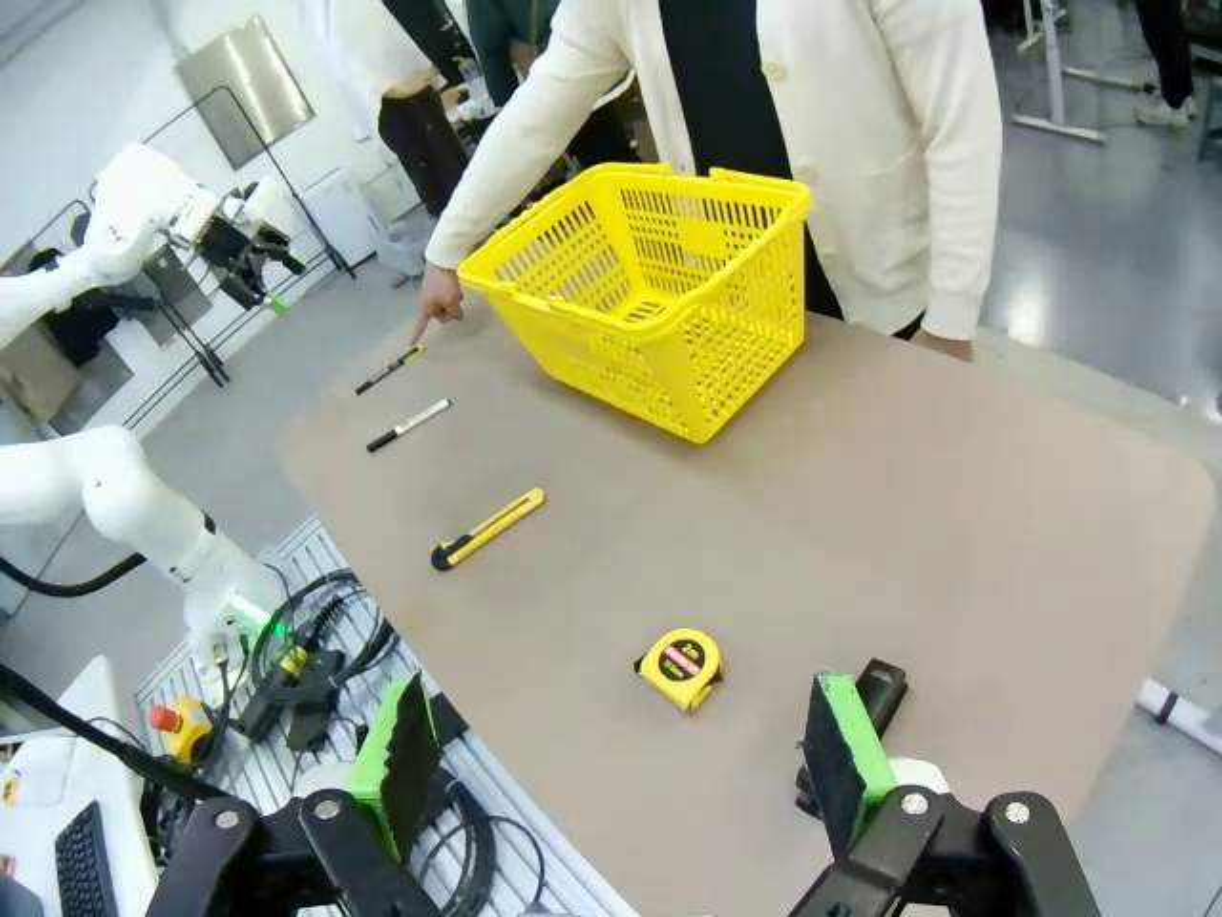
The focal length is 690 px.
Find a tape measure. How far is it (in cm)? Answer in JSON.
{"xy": [680, 667], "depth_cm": 53.1}
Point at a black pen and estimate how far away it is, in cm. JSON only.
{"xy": [417, 348], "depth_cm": 108.7}
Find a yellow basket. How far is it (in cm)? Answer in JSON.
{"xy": [646, 281], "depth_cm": 91.3}
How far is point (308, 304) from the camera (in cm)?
401.8
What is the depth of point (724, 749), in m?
0.495
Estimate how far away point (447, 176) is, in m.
2.316
